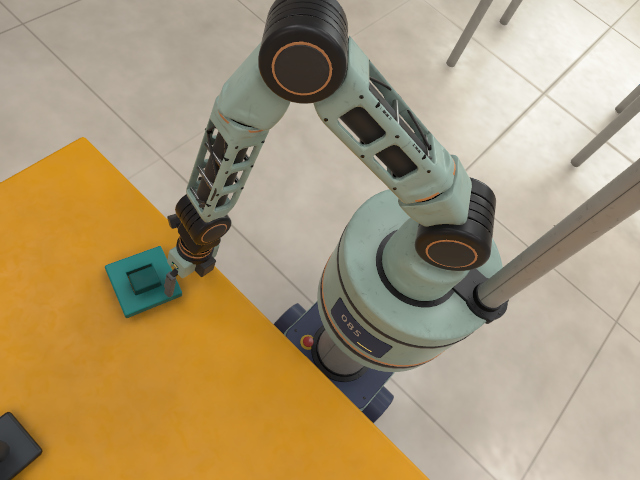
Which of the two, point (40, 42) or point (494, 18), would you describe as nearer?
point (40, 42)

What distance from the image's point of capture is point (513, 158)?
8.279 feet

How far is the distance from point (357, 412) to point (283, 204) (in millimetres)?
1194

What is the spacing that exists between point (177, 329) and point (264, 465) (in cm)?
31.5

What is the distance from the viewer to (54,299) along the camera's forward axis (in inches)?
40.87

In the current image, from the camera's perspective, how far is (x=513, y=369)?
200.6 centimetres

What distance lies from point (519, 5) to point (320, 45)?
3.035m

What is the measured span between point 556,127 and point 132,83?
2.074 metres

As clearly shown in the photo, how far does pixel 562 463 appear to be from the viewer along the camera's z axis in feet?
6.153

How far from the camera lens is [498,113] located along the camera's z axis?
264.7 centimetres

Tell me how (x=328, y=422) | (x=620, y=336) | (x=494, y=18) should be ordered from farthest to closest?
1. (x=494, y=18)
2. (x=620, y=336)
3. (x=328, y=422)

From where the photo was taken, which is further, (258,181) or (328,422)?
(258,181)

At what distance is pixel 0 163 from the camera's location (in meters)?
1.946

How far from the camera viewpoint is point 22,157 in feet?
6.482

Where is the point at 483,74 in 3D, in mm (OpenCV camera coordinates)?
(864, -874, 2760)

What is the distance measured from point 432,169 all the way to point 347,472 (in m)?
0.618

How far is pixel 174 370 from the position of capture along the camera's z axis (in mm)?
1025

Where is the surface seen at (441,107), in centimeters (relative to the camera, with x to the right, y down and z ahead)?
(60.0, -65.4, 257.9)

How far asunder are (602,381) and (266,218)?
1.477m

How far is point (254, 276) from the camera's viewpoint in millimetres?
1954

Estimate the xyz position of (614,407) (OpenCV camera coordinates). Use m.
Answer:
(1.140, 0.648, 2.023)

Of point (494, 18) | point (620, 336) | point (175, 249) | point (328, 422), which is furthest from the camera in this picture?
point (494, 18)

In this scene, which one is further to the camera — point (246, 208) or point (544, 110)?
point (544, 110)
